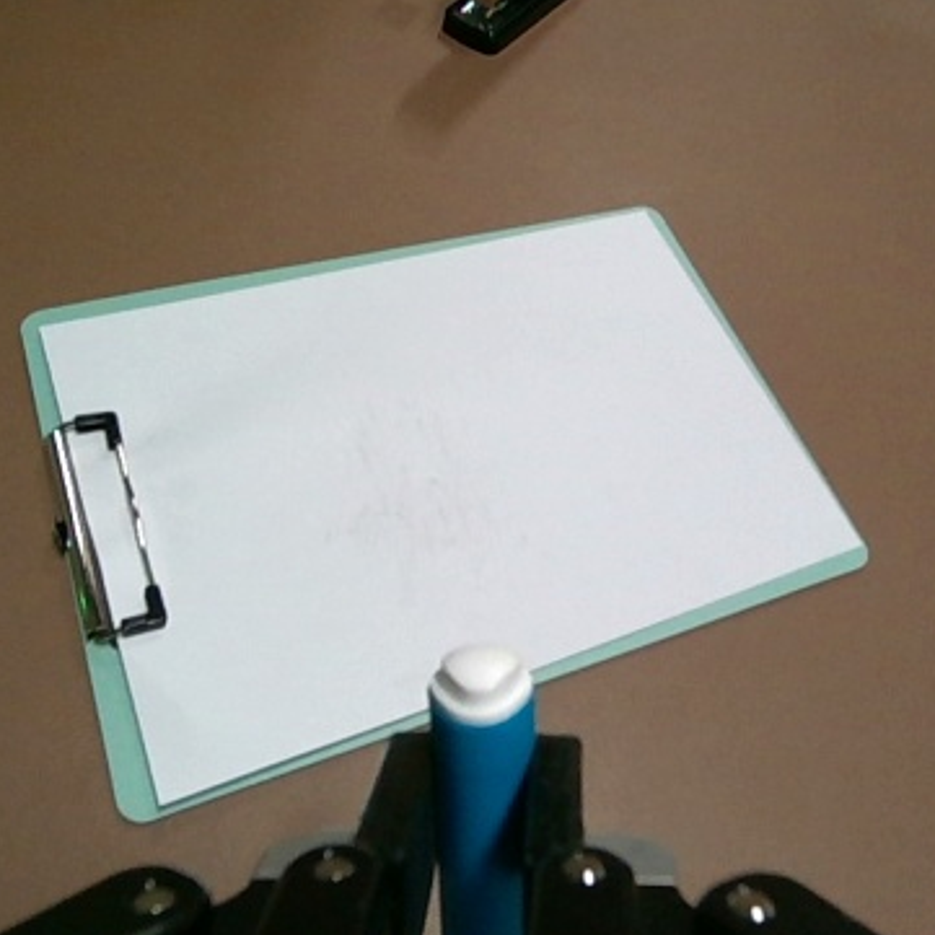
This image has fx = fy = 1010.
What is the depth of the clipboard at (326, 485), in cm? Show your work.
Actual size ≈ 31.0 cm
Edges: (70, 575), (737, 341)
Apparent size = √((737 − 70)² + (575 − 341)²) = 707 px
Depth = focal length × actual size ÷ apparent size = 1010 × 31.0 ÷ 707 = 44.3 cm
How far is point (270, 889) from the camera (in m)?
0.124
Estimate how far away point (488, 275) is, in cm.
48.5
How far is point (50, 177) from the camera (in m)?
0.468
